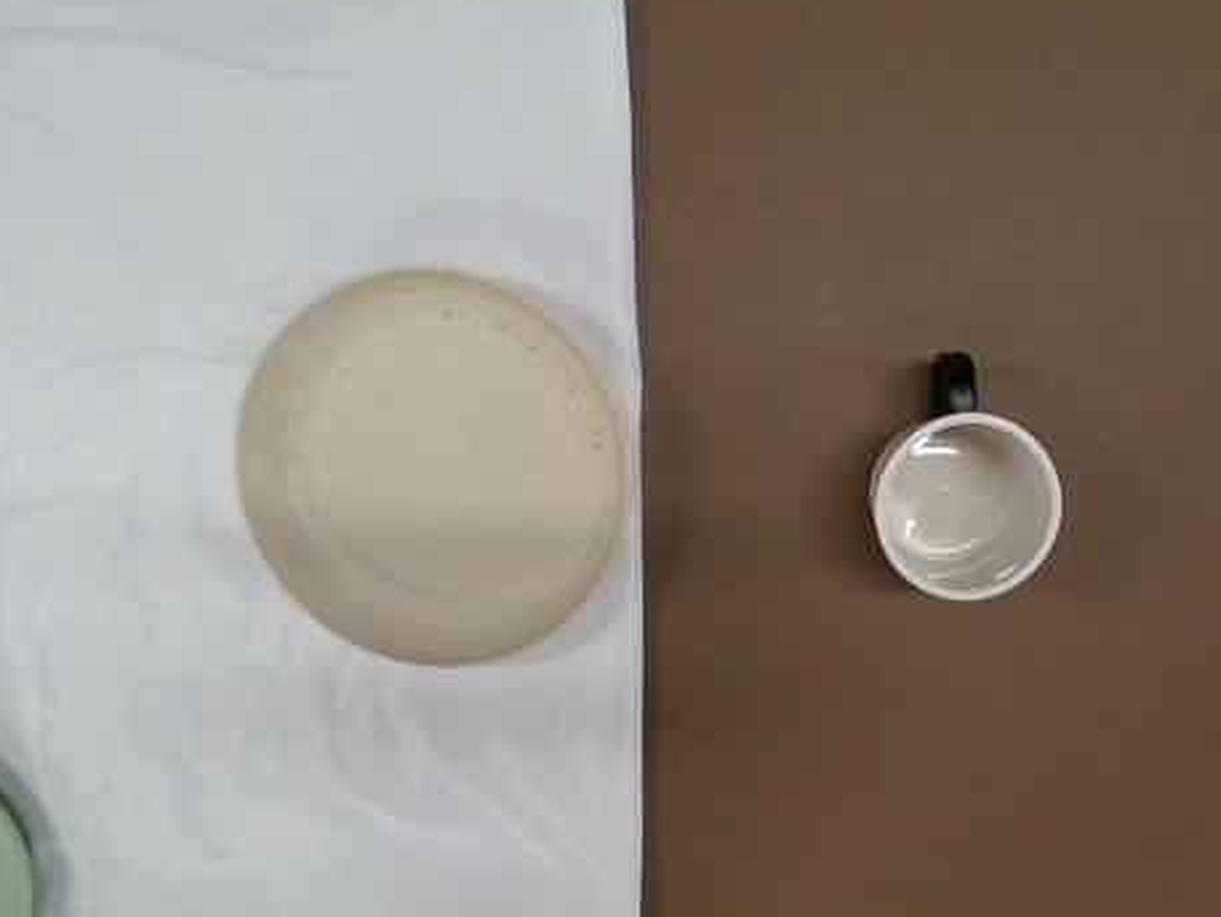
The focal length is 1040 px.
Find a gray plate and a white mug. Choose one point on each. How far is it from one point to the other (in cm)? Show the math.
Gray plate: pixel (433, 465), depth ≈ 60.3 cm
White mug: pixel (963, 502), depth ≈ 60.7 cm
Difference across the image ≈ 31.2 cm
Depth difference = 60.7 − 60.3 = 0.4 cm
Straight-line distance = √(difference across the image² + depth difference²) = √(31.2² + 0.4²) = 31.2 cm
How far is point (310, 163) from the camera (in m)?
0.573
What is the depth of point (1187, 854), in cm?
65.7
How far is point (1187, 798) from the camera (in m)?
0.649
